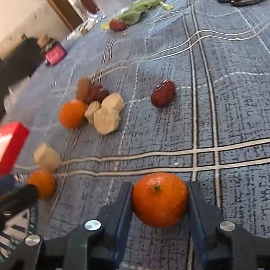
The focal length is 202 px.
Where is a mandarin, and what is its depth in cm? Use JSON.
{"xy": [160, 200], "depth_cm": 9.8}
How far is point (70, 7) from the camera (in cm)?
123.3
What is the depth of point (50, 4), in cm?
111.3
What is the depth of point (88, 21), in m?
0.569
